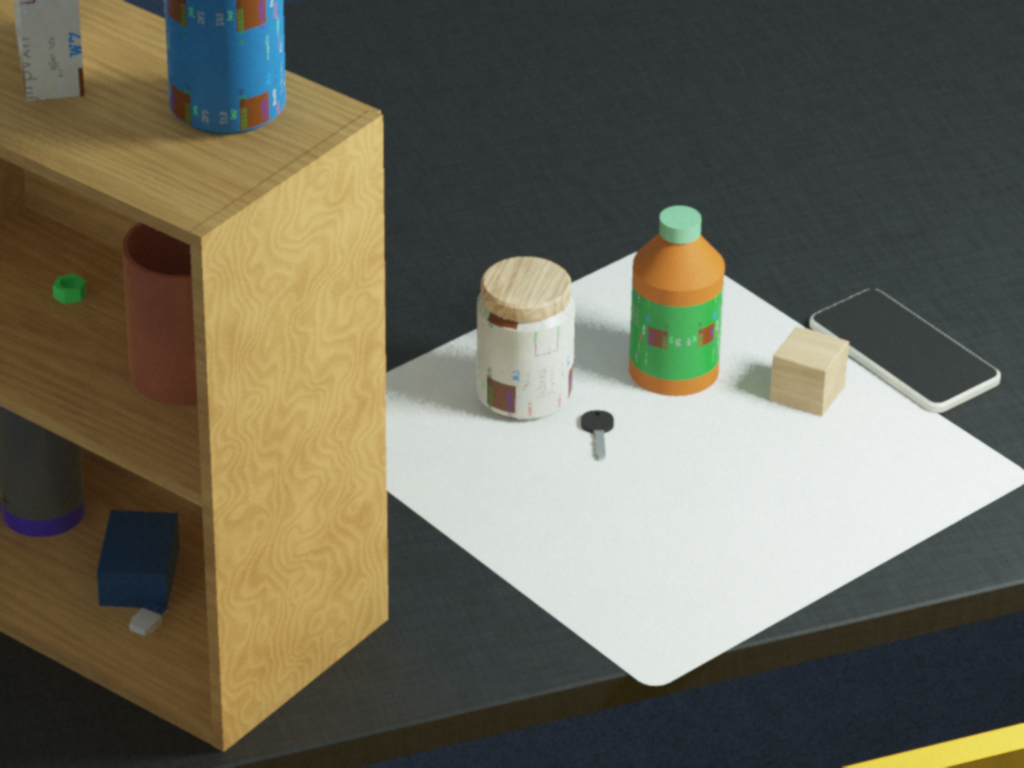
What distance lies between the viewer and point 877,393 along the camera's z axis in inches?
117.22

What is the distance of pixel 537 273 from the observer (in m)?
2.92

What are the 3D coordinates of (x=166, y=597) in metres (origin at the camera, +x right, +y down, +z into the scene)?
(-0.237, 0.147, 2.747)

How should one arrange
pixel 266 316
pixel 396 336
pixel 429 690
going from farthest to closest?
1. pixel 396 336
2. pixel 429 690
3. pixel 266 316

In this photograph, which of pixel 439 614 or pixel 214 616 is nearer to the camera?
pixel 214 616

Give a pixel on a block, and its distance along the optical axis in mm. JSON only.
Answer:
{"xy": [138, 559], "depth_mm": 2747}

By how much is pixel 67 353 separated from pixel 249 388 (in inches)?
7.60

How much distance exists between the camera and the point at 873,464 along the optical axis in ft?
9.54

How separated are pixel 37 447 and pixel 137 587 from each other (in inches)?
4.81

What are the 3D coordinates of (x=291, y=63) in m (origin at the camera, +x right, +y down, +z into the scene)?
(-0.184, -0.268, 3.343)

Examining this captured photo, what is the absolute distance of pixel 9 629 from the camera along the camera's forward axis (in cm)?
273.9

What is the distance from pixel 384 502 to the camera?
2698 mm

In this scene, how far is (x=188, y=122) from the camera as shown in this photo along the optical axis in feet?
8.18

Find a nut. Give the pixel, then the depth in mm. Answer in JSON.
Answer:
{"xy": [69, 289], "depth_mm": 2692}

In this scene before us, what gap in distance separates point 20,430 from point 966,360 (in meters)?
0.72

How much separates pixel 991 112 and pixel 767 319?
1.174 ft

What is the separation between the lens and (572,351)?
2937 millimetres

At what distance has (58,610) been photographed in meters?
2.75

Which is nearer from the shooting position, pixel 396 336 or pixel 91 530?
pixel 91 530
